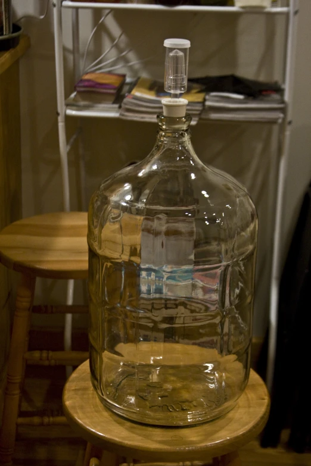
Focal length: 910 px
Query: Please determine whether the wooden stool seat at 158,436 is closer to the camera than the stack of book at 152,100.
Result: yes
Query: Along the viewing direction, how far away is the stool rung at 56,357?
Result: The stool rung at 56,357 sits about 1.97 m away.
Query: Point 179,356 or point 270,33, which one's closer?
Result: Point 179,356 is closer to the camera.
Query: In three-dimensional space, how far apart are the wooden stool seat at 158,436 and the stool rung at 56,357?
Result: roughly 0.63 m
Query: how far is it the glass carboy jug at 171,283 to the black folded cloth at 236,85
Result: ~0.69 m
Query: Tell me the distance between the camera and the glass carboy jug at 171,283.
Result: 1.49 m, roughly.
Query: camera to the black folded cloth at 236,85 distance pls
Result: It's 2.02 m away.
